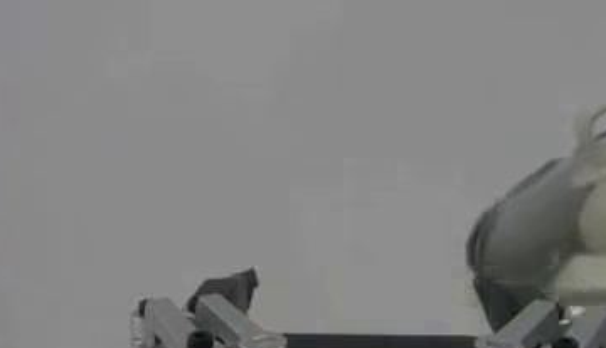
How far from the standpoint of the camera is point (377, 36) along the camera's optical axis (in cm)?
52.2

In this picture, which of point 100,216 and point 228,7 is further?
point 100,216

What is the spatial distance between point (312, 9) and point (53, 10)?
262mm

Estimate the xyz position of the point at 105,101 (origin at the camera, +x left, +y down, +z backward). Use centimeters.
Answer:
(19.9, -7.4, -57.5)

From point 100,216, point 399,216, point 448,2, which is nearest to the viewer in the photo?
point 448,2

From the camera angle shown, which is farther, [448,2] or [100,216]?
[100,216]

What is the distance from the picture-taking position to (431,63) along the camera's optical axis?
519 mm

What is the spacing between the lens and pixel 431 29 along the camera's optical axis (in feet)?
1.68

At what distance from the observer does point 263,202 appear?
1.865 feet

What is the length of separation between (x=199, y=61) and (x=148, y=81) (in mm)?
56

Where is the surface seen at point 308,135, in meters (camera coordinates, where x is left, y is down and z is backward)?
(-0.007, -0.039, -0.549)

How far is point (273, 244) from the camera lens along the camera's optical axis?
0.57 metres

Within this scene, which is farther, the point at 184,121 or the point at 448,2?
the point at 184,121

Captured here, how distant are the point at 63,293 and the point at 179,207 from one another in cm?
16.4

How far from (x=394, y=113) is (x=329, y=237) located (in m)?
0.14

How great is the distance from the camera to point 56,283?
24.37 inches

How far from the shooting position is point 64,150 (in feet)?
1.94

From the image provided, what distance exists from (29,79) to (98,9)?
0.345ft

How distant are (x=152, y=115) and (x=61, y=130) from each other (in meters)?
0.10

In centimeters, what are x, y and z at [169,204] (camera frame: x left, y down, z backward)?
(13.6, 3.0, -58.4)

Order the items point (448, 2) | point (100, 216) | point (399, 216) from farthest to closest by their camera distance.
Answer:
point (100, 216) > point (399, 216) > point (448, 2)

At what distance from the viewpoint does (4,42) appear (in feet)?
1.91

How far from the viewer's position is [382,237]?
55.7 centimetres
